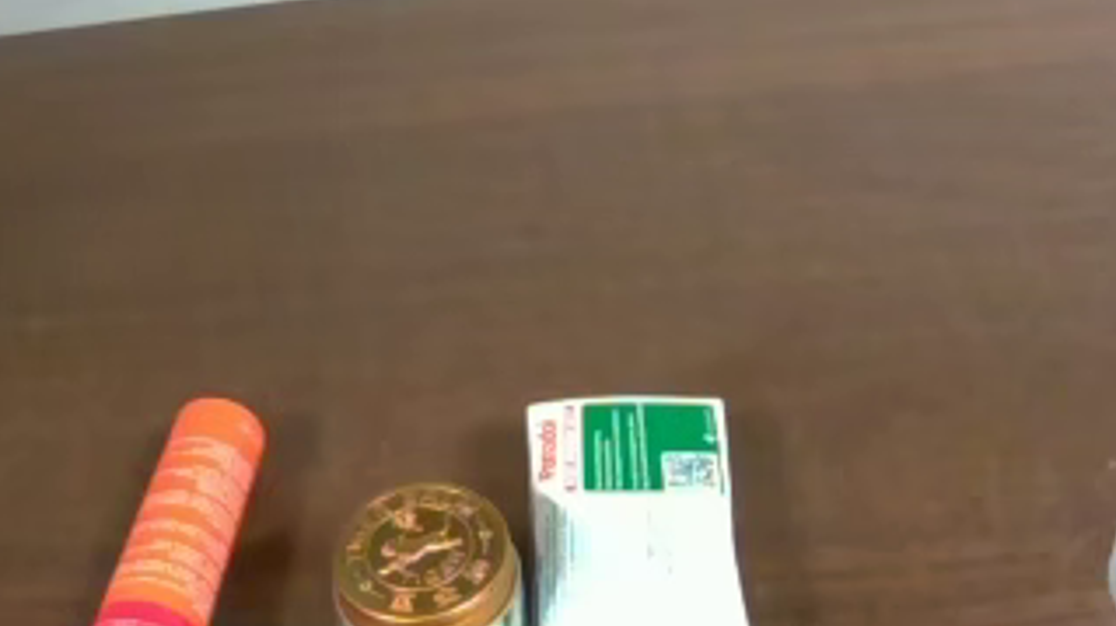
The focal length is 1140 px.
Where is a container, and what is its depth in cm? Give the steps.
Location: (432, 599)
Edge pixels: (341, 617), (523, 617)
Span in pixels = 523 - 341 = 182 px
Physical span: about 3.9 cm
Depth = focal length * physical span / span in pixels = 1140 * 3.9 / 182 = 24.4 cm
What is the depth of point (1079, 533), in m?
0.279
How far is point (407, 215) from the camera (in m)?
0.439
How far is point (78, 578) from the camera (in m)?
0.323
